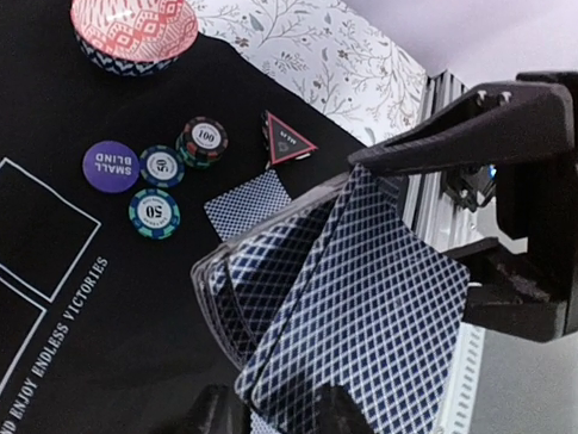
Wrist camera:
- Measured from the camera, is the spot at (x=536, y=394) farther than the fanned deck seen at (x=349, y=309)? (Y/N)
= Y
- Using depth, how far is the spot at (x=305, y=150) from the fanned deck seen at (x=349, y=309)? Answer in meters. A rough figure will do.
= 0.30
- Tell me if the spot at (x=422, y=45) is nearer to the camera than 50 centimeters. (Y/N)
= N
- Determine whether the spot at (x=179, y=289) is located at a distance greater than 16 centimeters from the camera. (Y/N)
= Y
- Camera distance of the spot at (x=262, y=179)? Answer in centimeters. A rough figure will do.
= 37
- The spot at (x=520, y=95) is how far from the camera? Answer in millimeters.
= 115
